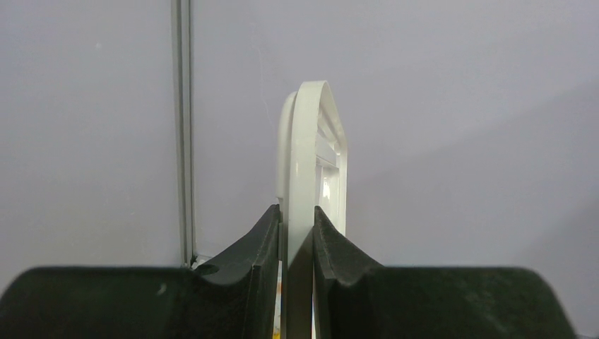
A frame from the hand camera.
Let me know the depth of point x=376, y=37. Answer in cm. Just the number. 57.6
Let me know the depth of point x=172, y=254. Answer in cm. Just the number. 79.4
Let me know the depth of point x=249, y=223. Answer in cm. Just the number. 81.1
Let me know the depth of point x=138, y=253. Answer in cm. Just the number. 62.8
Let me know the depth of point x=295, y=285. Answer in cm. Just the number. 10.9
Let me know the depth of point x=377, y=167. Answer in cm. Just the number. 69.4
